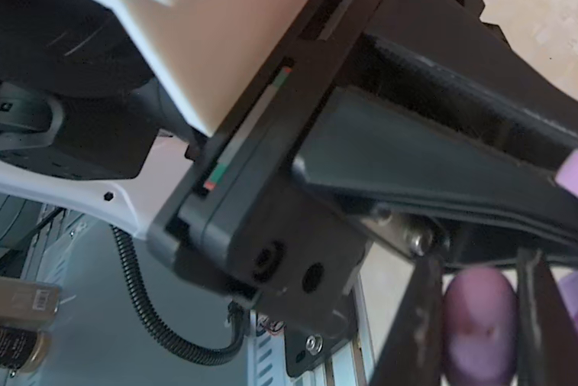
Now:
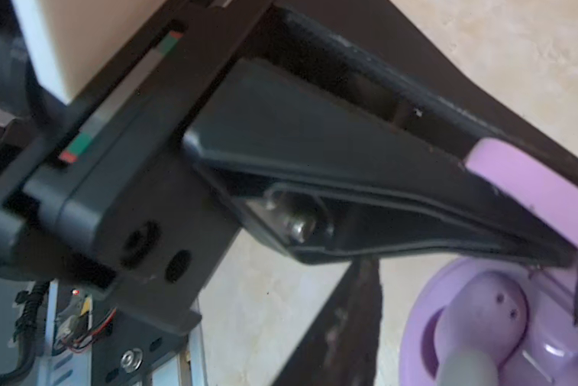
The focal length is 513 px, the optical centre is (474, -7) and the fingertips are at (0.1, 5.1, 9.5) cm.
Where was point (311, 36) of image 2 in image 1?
[399, 59]
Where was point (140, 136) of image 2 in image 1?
[259, 165]
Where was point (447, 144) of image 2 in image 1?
[541, 156]
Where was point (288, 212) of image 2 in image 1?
[405, 226]
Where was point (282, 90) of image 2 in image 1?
[373, 116]
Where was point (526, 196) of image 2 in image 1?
out of view
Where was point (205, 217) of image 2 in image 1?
[332, 232]
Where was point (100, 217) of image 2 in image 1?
[230, 238]
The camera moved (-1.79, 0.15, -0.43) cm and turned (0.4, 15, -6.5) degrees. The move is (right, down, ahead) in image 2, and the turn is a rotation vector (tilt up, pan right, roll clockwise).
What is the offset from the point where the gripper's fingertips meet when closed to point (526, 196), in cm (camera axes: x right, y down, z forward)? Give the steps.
Same point in image 1: out of view, so can't triangulate
Depth by eye: about 9.2 cm
Right of the camera: about 0.9 cm
Down from the camera: about 3.4 cm
From the fingertips = (right, down, depth) - fingertips = (0.9, 3.4, 9.2) - (0.1, 5.1, 9.5) = (0.8, -1.7, -0.3) cm
Between the fingers? maybe
